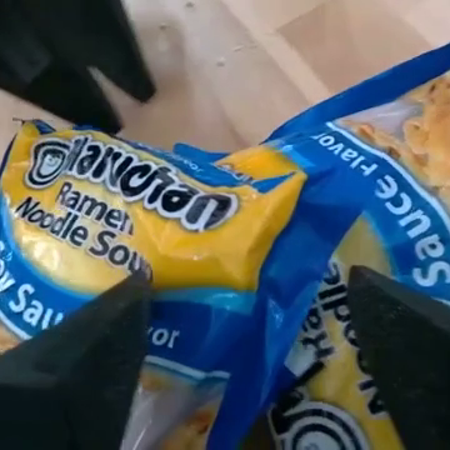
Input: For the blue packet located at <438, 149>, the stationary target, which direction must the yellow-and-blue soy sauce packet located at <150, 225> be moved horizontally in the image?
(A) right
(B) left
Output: (A)
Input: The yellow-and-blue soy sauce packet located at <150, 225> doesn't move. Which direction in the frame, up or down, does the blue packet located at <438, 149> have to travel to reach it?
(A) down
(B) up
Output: (A)
